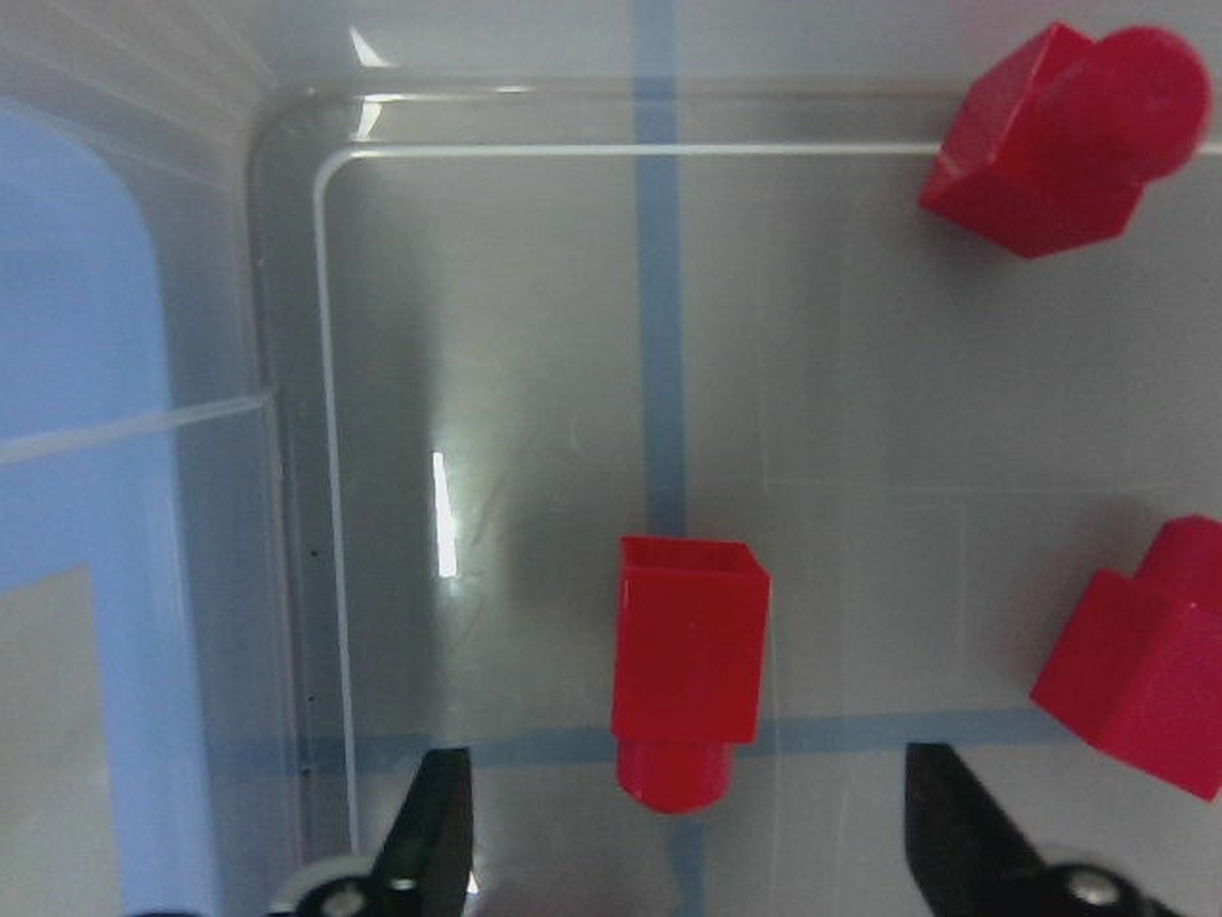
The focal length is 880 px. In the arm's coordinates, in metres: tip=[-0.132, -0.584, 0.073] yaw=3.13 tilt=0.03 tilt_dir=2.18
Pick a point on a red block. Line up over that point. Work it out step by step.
Red block: pixel (694, 597)
Where the gripper would land: (672, 716)
Offset right in the picture ≈ 0.005 m
Offset up in the picture ≈ 0.025 m
Picture right, in the arm's axes = (cos(yaw), sin(yaw)) = (cos(3.13), sin(3.13)) = (-1.000, 0.012)
Picture up, in the arm's axes = (-sin(yaw), cos(yaw)) = (-0.012, -1.000)
Move = offset right × picture right + offset up × picture up = 0.005 × (-1.000, 0.012) + 0.025 × (-0.012, -1.000) = (-0.005, -0.025) m
New position = tip + move = (-0.132, -0.584) + (-0.005, -0.025) = (-0.137, -0.609) m
Distance to move = √((-0.005)² + (-0.025)²) = 0.025 m
Already lined up (within 0.02 m)? 0.025 ≥ 0.02, so no
